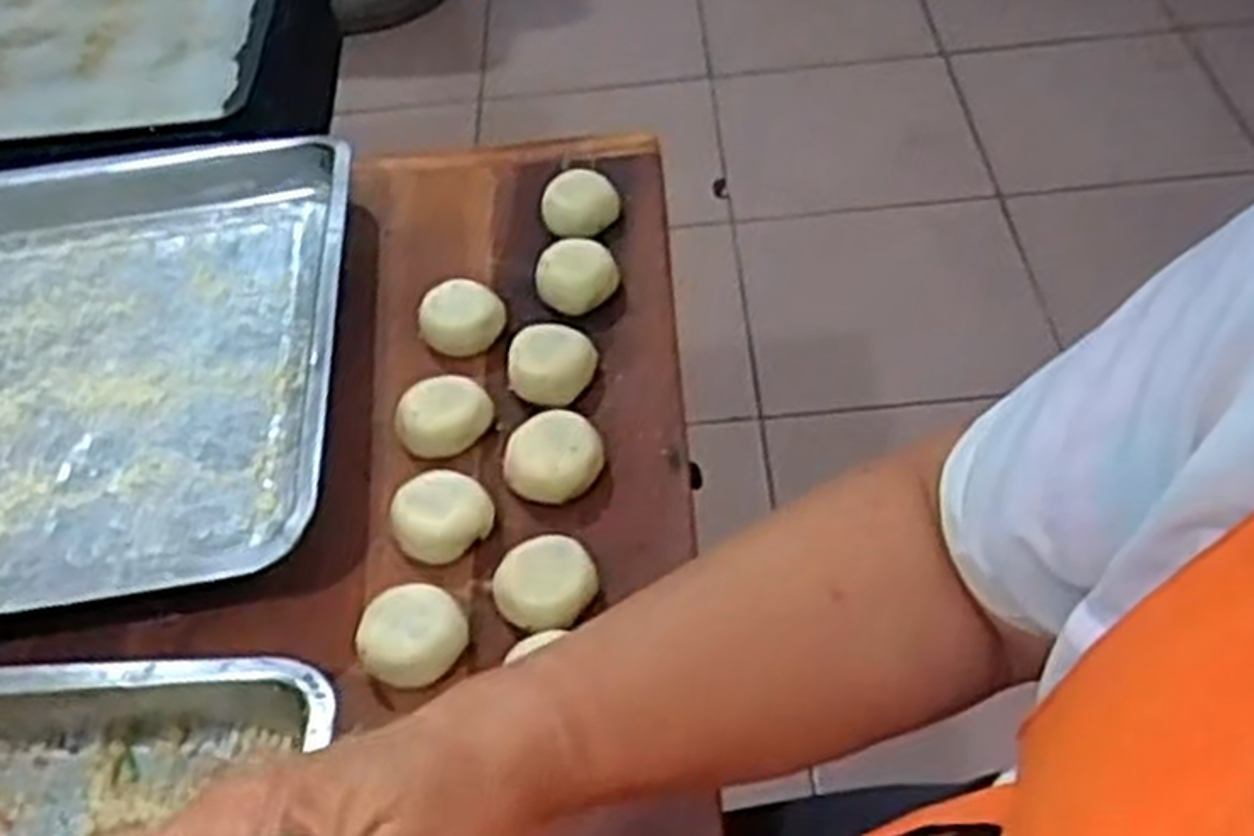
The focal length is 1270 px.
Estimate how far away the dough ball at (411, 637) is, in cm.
63.9
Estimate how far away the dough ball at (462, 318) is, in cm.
80.5
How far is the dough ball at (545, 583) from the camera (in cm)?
65.6
